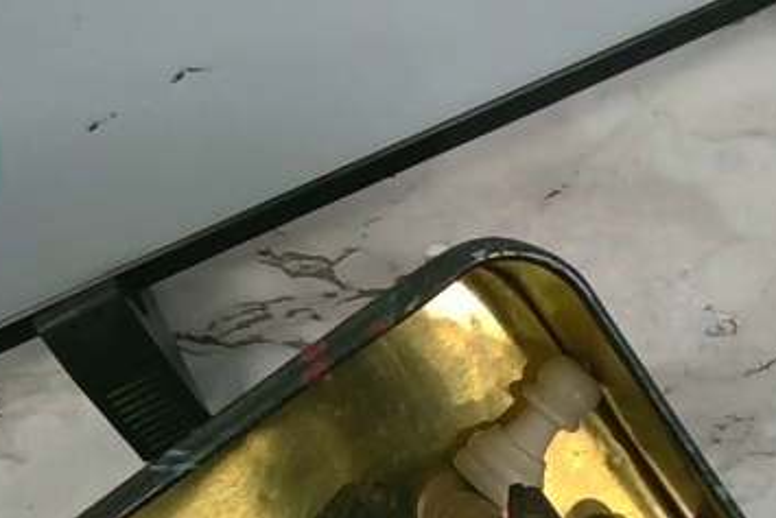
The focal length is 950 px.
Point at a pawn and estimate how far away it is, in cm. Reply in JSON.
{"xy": [503, 455], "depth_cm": 16.6}
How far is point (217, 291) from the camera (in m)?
0.172
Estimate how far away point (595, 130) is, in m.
0.180
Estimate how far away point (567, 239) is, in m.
0.181
